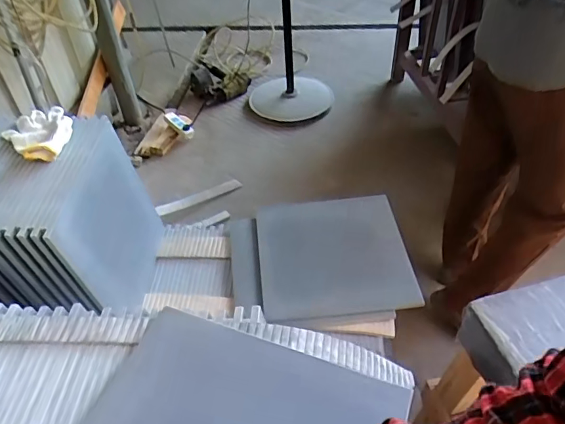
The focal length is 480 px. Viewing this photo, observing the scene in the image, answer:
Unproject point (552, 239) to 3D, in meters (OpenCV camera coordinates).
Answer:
(0.612, 0.063, 1.125)

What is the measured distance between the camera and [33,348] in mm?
575

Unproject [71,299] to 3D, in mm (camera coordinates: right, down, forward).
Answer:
(-364, 151, 819)

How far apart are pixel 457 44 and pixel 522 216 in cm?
66.5

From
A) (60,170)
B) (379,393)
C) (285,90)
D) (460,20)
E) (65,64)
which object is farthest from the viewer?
(285,90)

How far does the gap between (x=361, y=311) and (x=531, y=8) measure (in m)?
0.637

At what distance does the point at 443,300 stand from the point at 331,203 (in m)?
0.504

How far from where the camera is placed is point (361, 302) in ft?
3.025

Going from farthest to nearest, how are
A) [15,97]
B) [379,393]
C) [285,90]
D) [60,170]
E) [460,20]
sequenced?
[285,90] > [15,97] > [460,20] > [60,170] > [379,393]

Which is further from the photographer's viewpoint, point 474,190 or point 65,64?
point 65,64

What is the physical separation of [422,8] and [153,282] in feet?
4.912

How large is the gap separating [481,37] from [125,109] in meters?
1.935

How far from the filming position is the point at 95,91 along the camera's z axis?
2354 millimetres

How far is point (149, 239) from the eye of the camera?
105.4 centimetres

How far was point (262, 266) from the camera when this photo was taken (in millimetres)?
997

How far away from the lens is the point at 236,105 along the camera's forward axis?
2.559 meters

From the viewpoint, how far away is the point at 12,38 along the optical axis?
139.2 centimetres

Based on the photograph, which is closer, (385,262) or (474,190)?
(385,262)

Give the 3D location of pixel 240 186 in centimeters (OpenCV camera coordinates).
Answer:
(-16.9, -10.1, 194.2)

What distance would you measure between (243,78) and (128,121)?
71.4 centimetres

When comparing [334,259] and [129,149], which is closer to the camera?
[334,259]

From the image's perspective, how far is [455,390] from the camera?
95.2 centimetres

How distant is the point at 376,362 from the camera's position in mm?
603
